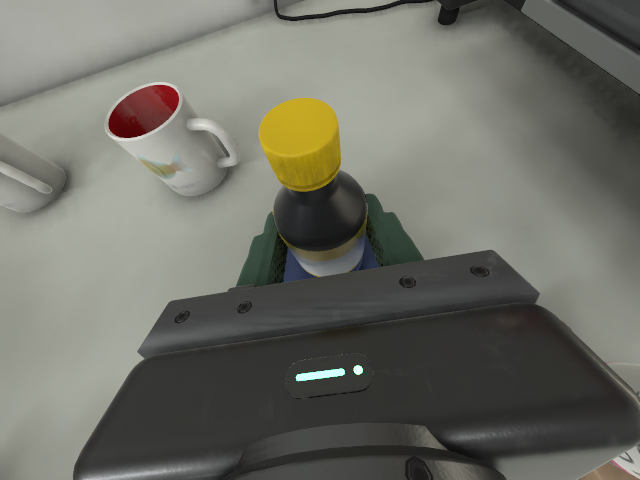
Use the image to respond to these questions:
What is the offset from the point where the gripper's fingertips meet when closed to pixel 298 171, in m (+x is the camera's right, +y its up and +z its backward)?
(-0.010, 0.007, 0.081)

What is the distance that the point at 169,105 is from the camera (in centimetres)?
27.0

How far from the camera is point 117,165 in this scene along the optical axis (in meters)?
0.348

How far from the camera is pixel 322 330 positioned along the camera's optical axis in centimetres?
6.4

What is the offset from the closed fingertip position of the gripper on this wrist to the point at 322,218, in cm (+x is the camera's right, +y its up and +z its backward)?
(-0.1, -0.7, 5.4)

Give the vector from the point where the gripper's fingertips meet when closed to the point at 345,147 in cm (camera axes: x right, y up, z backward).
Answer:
(3.1, 10.2, -14.0)

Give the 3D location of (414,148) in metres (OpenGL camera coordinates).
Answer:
(0.116, 0.112, -0.288)

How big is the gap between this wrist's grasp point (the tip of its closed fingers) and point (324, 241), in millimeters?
52

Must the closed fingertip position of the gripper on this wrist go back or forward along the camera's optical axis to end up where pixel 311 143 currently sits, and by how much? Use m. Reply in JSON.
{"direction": "back", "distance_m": 0.087}

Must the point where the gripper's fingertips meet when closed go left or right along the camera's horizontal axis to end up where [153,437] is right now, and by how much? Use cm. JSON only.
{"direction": "left", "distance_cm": 3.6}

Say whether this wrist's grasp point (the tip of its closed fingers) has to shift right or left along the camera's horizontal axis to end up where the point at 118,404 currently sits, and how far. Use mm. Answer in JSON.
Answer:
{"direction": "left", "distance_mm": 49}

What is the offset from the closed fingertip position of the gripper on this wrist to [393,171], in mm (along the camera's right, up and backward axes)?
(85, 64, -116)

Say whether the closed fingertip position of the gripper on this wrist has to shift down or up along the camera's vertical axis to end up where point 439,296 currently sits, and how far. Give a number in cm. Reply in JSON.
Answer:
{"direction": "down", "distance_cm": 3.3}

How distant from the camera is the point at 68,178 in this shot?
351 millimetres

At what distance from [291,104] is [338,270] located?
0.100m

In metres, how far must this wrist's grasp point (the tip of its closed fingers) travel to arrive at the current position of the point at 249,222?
0.143

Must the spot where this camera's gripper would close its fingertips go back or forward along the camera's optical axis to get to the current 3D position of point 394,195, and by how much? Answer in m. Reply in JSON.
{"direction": "forward", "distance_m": 0.103}

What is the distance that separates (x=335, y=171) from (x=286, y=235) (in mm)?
44

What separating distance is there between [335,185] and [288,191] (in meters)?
0.022

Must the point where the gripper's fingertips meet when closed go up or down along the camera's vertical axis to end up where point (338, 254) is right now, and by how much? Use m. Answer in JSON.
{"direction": "down", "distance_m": 0.025}
